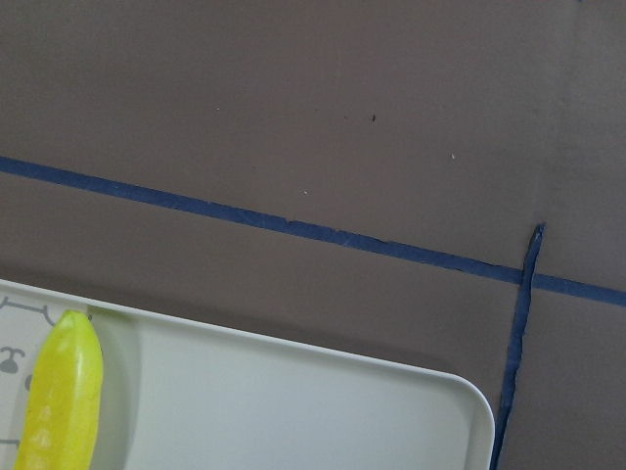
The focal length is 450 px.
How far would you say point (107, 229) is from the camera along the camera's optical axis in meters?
0.30

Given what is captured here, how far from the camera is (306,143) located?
0.31 m

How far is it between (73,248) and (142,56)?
0.14 metres

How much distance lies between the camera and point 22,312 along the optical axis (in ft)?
0.96

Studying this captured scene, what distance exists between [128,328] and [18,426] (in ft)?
0.31

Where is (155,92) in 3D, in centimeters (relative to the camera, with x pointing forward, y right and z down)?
(30.9, -10.8, -9.8)

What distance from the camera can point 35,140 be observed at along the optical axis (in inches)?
11.91

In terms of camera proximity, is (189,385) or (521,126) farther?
(521,126)

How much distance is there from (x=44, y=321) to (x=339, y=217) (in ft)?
0.67

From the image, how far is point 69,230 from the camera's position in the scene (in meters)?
0.30

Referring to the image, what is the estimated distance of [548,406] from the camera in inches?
11.88

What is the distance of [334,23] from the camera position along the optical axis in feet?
1.04

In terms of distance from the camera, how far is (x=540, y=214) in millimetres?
313

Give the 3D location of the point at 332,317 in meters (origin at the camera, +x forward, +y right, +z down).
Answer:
(0.301, 0.012, 0.053)

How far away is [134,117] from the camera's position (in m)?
0.31

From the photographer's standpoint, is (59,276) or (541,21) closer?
(59,276)

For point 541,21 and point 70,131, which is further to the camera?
point 541,21

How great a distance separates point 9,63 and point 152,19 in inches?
3.96

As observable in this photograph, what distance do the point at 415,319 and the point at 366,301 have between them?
3.5 centimetres

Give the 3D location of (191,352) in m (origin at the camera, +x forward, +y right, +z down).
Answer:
(0.293, -0.079, 0.074)

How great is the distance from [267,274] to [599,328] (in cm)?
22.7
